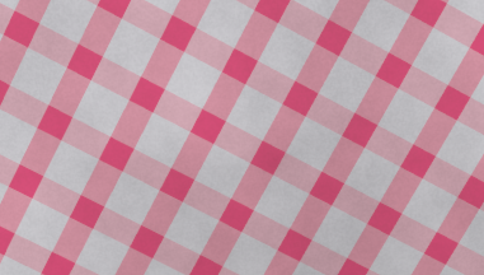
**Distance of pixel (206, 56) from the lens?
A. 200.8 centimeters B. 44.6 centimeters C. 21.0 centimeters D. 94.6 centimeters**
C

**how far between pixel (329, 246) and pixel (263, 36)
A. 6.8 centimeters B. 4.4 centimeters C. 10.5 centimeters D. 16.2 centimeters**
A

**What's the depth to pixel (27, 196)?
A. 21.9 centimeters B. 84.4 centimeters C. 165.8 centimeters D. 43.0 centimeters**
A

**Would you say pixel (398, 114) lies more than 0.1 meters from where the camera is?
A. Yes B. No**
A

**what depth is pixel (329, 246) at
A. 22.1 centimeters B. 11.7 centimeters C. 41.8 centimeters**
A

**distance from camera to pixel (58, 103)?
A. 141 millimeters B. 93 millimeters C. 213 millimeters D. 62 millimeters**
C

